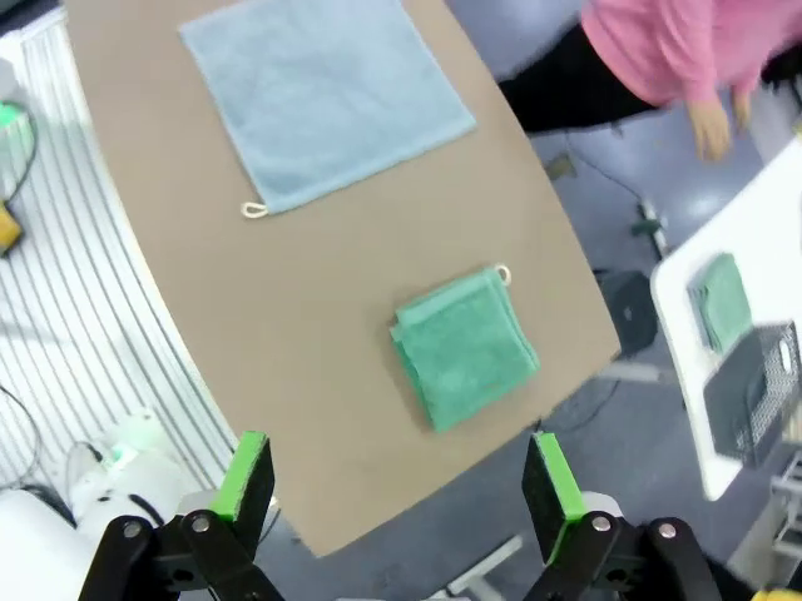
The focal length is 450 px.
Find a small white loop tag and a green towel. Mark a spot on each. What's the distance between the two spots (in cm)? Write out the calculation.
Small white loop tag: at (252, 209), depth ≈ 55.5 cm
Green towel: at (466, 353), depth ≈ 60.8 cm
Offset across the image ≈ 33.8 cm
Depth offset = 60.8 - 55.5 = 5.3 cm
Distance = √(offset across the image² + depth offset²) = √(33.8² + 5.3²) = 34.2 cm
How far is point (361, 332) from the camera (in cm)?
59.2
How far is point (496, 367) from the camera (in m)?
0.620
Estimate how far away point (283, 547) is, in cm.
139.4
